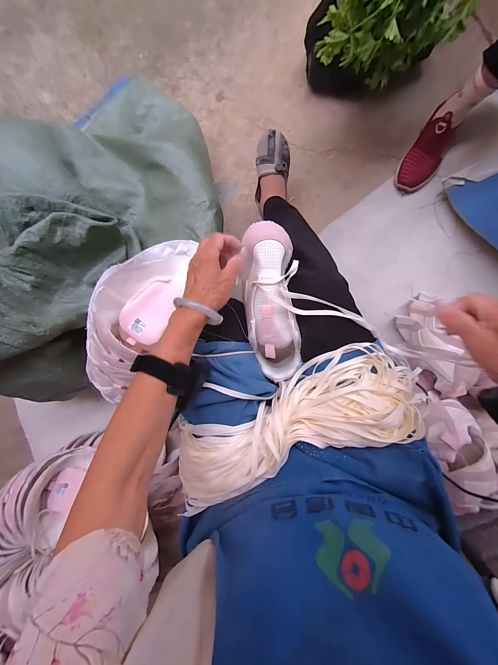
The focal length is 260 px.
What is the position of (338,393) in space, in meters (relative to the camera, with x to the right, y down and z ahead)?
(0.125, 0.085, 0.360)

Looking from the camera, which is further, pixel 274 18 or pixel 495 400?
pixel 274 18

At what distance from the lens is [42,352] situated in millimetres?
561

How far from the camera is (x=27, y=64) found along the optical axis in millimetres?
893

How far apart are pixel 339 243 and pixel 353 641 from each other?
750mm

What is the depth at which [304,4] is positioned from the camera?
0.75 metres

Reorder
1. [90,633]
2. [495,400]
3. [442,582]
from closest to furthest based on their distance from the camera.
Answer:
[90,633]
[442,582]
[495,400]

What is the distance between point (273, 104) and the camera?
0.77 m

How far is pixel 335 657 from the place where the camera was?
0.17 meters

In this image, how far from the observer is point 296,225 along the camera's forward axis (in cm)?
57.1

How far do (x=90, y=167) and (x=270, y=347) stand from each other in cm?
66.8

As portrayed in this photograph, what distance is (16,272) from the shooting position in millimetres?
532

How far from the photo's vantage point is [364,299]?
73.8 cm

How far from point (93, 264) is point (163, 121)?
1.487ft

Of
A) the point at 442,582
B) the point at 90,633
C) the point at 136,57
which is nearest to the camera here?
the point at 90,633

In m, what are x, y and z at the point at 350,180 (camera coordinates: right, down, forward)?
(0.290, -0.433, 0.736)

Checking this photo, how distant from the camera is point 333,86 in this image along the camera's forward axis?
73.3cm

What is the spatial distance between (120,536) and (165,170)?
68.2cm

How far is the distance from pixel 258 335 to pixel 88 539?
29.4 cm

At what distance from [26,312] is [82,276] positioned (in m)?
0.14

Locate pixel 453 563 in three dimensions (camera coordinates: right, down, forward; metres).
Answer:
(0.185, 0.209, 0.233)

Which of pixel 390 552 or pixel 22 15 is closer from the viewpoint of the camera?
pixel 390 552

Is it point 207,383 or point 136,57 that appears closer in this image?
point 207,383
